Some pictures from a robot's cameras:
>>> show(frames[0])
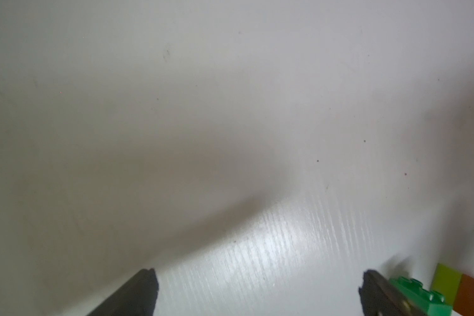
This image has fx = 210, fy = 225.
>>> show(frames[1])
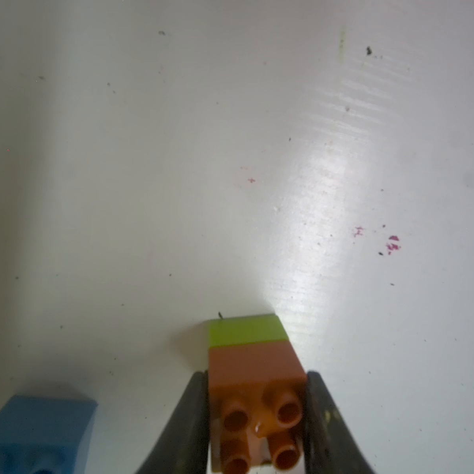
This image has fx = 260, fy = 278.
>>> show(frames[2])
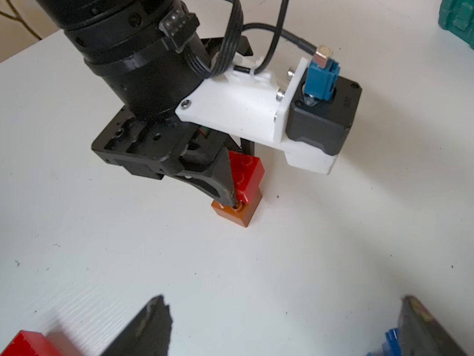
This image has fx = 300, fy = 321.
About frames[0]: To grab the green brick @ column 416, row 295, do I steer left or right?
right
